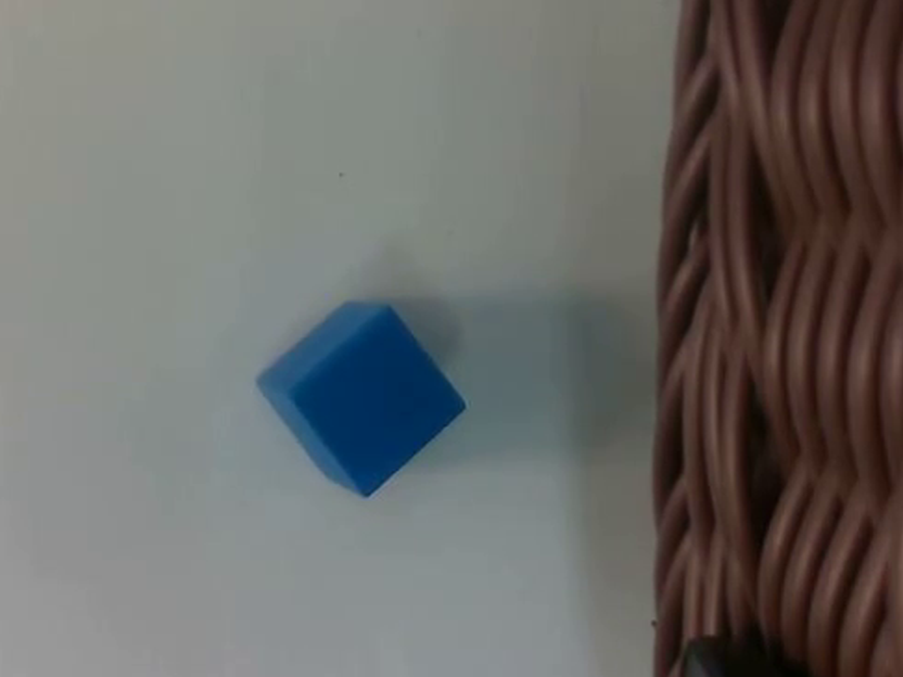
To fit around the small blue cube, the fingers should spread 3 cm.
